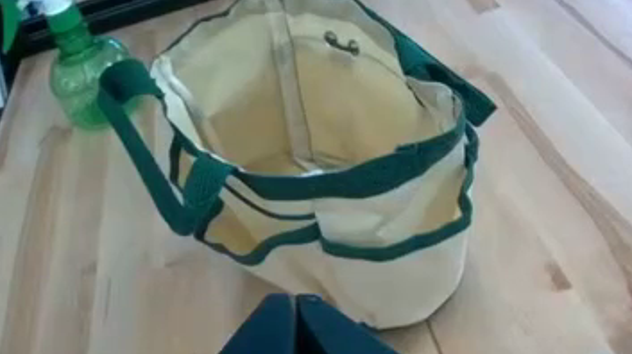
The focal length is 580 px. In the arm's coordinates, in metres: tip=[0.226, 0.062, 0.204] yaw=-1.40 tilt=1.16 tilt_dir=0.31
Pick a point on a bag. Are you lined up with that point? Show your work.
Bag: pixel (312, 177)
Spot straight below the gripper: below the picture
Error right in the picture ≈ -0.007 m
Error up in the picture ≈ 0.130 m
Picture right, in the arm's axes = (cos(yaw), sin(yaw)) = (cos(-1.40), sin(-1.40)) = (0.170, -0.985)
Picture up, in the arm's axes = (-sin(yaw), cos(yaw)) = (0.985, 0.170)
Move = error right × picture right + error up × picture up = -0.007 × (0.170, -0.985) + 0.130 × (0.985, 0.170) = (0.127, 0.029) m
Target = tip + move = (0.226, 0.062) + (0.127, 0.029) = (0.353, 0.091) m
Distance to move = √(0.127² + 0.029²) = 0.130 m
Lined up (within 0.02 m)? 0.130 ≥ 0.02, so no
